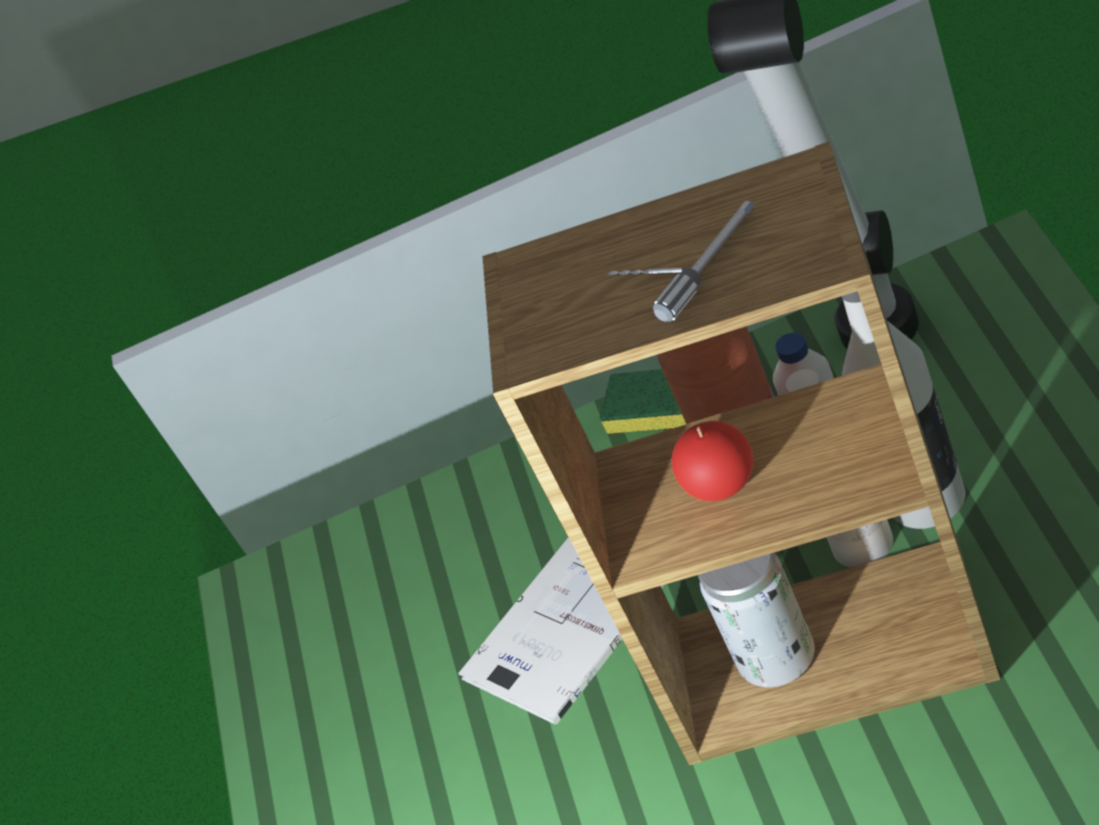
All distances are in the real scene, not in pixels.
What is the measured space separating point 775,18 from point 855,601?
54.4 cm

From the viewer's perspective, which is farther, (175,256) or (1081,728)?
(175,256)

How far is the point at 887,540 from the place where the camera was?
1.888 m

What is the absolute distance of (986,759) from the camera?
170.3cm

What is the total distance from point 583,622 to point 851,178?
28.32 inches

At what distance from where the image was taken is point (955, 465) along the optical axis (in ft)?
6.165

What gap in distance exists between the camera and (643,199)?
7.602 ft

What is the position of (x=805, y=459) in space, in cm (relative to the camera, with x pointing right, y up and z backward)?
(21.4, -4.0, -165.8)

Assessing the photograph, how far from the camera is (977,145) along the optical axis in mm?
3362

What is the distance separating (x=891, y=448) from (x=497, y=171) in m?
2.244

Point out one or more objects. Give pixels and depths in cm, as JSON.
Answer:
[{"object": "screwdriver", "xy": [691, 276], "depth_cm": 146.1}]

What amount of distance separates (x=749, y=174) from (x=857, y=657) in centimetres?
50.3

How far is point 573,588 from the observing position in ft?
6.525

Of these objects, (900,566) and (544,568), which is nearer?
(900,566)

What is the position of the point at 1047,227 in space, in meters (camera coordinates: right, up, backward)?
(0.797, 0.295, -3.168)

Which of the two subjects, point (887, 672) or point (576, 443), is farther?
point (887, 672)

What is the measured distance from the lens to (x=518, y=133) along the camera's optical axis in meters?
3.852

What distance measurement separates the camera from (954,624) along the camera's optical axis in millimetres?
1796
